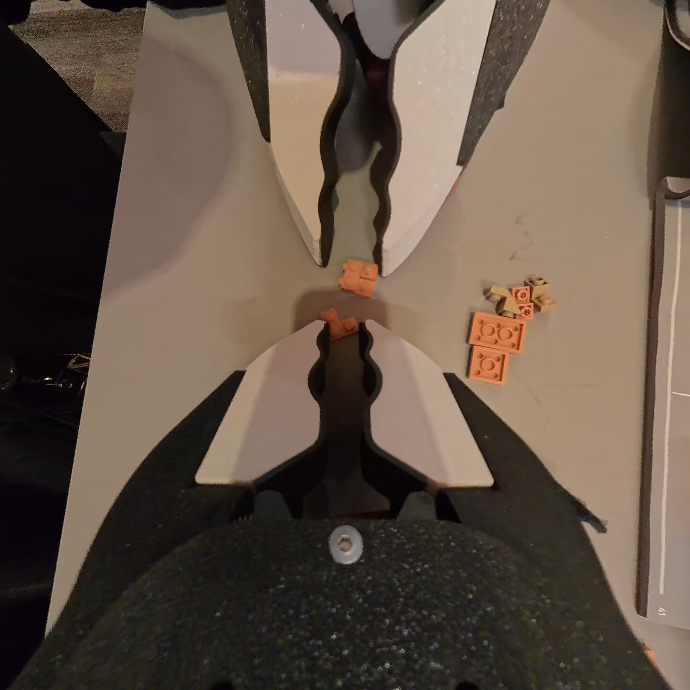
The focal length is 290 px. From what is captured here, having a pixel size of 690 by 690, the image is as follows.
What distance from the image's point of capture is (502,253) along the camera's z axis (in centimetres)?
14.7

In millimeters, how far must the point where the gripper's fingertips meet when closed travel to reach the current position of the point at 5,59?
221

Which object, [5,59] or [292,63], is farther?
[5,59]

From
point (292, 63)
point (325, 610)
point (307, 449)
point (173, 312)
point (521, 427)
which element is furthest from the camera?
point (173, 312)

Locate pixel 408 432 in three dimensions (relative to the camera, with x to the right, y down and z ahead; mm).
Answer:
(16, 23, 75)

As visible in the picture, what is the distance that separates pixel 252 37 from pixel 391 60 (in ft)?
0.16

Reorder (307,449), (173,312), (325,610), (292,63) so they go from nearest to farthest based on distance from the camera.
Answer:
(325,610) < (307,449) < (292,63) < (173,312)

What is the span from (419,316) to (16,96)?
0.24m

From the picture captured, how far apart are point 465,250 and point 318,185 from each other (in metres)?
0.08

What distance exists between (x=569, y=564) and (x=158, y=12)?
0.33 metres

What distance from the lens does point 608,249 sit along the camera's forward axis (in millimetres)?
142

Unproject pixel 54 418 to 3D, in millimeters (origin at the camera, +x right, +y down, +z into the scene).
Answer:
(-153, 39, 153)

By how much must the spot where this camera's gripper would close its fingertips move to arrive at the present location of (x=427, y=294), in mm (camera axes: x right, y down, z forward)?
(42, -16, 4)

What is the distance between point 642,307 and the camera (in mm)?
137

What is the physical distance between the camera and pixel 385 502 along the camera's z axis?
0.443ft

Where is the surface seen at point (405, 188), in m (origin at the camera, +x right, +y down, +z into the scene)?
(0.024, -0.061, 0.112)

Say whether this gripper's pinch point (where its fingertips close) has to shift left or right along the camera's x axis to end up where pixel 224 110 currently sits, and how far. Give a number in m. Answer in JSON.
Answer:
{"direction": "left", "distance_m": 0.072}

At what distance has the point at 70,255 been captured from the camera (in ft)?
0.54

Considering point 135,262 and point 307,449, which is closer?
point 307,449

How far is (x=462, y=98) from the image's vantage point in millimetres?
93

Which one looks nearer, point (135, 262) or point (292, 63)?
point (292, 63)

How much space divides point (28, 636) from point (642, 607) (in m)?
0.29

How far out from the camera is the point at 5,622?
140 mm

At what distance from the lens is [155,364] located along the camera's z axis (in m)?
0.15

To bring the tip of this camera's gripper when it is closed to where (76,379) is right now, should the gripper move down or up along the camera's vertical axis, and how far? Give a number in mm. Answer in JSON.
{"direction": "down", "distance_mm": 29}

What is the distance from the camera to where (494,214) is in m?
0.15

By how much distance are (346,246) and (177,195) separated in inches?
4.14
